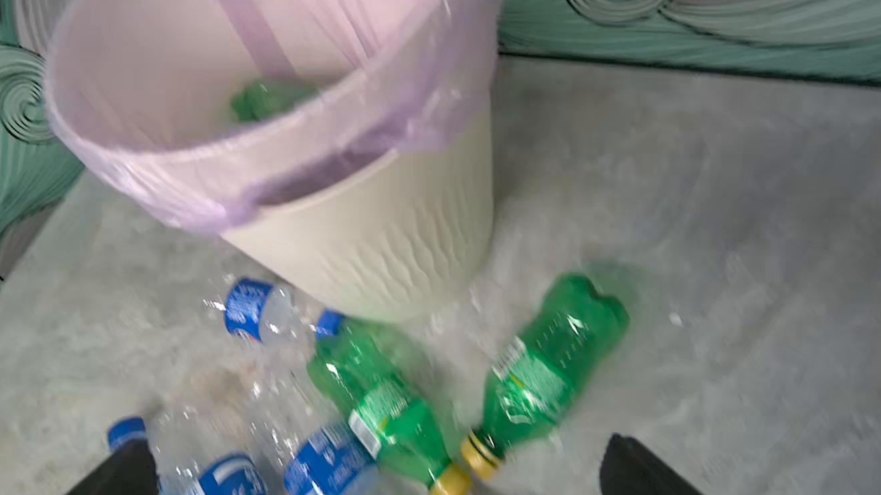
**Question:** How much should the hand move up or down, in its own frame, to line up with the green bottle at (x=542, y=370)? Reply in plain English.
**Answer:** The gripper should go 15.9 centimeters down.

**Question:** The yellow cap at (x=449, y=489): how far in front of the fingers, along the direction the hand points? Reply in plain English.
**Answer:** 14.1 centimeters or so.

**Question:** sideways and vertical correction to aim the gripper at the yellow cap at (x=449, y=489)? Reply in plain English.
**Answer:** Roughly 5.5 centimeters right and 22.7 centimeters down.

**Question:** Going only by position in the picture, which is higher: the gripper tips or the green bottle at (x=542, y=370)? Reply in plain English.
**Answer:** The green bottle at (x=542, y=370) is higher in the picture.

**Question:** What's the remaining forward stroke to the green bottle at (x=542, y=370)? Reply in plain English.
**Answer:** 18.0 centimeters.

